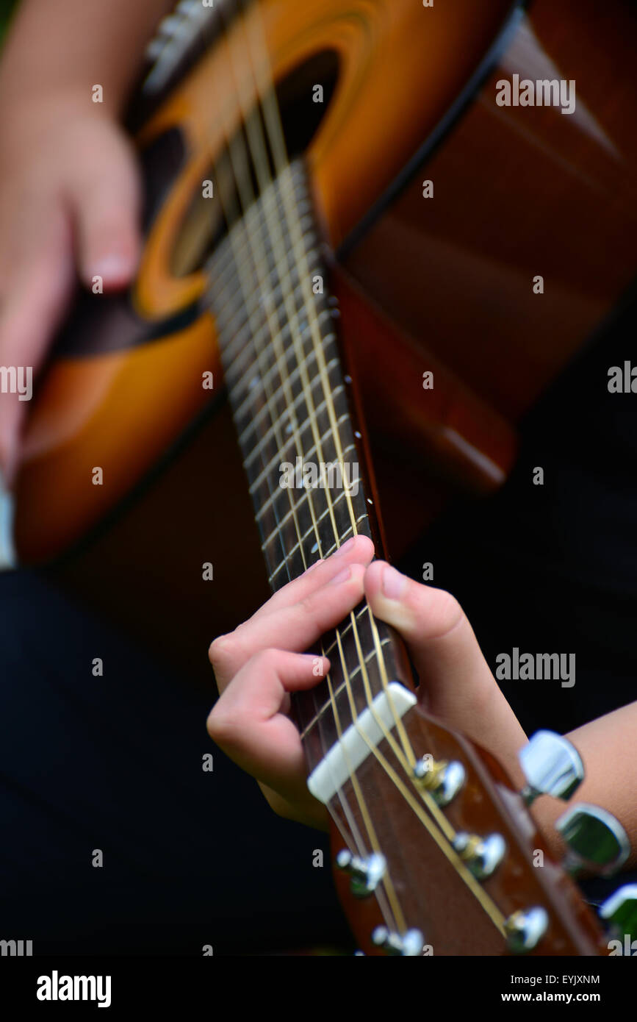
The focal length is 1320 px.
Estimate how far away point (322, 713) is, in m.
0.366
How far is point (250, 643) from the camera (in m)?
0.375
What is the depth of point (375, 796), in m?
0.340
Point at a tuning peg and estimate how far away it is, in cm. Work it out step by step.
Location: (593, 839)
Edges: (566, 810), (618, 867)
Size in the image = √((618 − 566)² + (867 − 810)²) = 77 px
Physical size ≈ 1.8 cm
Depth = focal length × physical size / size in the image = 1320 × 1.8 / 77 = 30.9 cm
